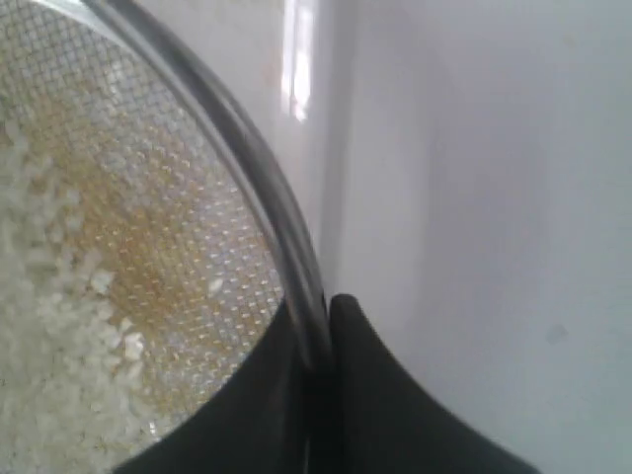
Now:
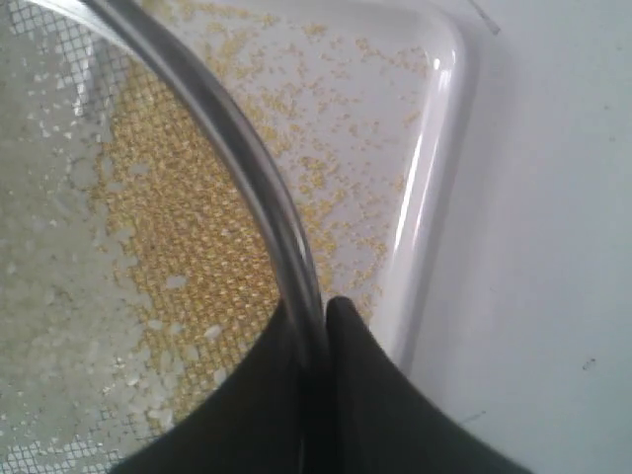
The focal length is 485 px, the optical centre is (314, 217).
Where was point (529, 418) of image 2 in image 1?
[500, 409]
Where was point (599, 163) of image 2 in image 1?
[567, 65]
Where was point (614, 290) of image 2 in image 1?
[600, 243]
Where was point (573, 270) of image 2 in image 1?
[540, 223]
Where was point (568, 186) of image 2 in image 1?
[523, 107]
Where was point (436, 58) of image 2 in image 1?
out of view
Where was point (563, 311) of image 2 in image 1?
[531, 279]
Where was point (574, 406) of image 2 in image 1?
[555, 390]
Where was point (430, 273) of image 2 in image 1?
[352, 253]
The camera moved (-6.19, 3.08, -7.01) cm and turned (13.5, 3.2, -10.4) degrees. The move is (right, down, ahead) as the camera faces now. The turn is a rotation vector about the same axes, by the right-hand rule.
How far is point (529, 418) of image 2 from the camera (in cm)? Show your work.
Match in image 1: (500, 409)
Lens distortion: small
Corrected for the turn = (500, 409) rotated by (-13.5, -3.2, 10.4) degrees = (441, 586)
Disparity in y = 586 - 418 = 168 px
Pixels from centre = 586 - 217 = 369 px
Depth = (focal length * move down - pixels from centre * move ahead) / disparity = (485 * 3.08 - 369 * (-7.01)) / 168 = (1493.8 - (-2586.69)) / 168 = 4080.49 / 168 = 24.3 cm
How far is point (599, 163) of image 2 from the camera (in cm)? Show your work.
Match in image 1: (567, 65)
Lens distortion: small
Corrected for the turn = (567, 65) rotated by (-13.5, -3.2, 10.4) degrees = (538, 228)
Disparity in y = 228 - 163 = 65 px
Pixels from centre = 228 - 217 = 11 px
Depth = (focal length * move down - pixels from centre * move ahead) / disparity = (485 * 3.08 - 11 * (-7.01)) / 65 = (1493.8 - (-77.11)) / 65 = 1570.91 / 65 = 24.2 cm
